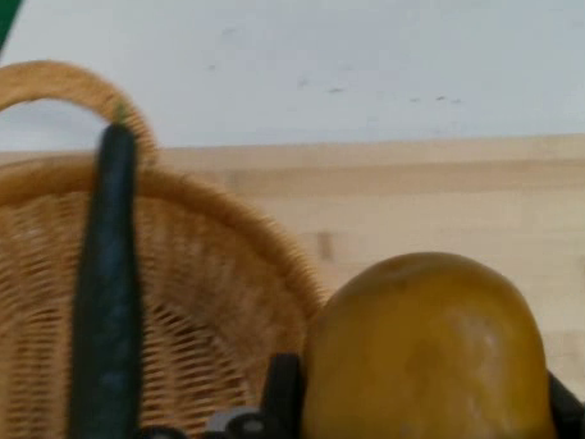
The z-distance from the camera to the yellow-brown potato at x=429, y=382 is 14.3 cm.
From where the picture was taken, the surface at x=312, y=255 is about 46.3 cm away.
Going straight from the surface at x=483, y=320 to the yellow-brown potato at x=429, y=382 covers 1.7 cm.
The Euclidean distance from the surface at x=539, y=288 to the surface at x=554, y=190 measures 7.3 cm.
The camera sees the surface at x=483, y=320 at a depth of 15.0 cm.
The distance between the lens and the surface at x=517, y=177 is 49.6 cm.
Along the camera's viewing axis, the surface at x=425, y=14 is 61.0 cm out.
The estimated depth of the surface at x=554, y=190 from the camera is 49.1 cm.
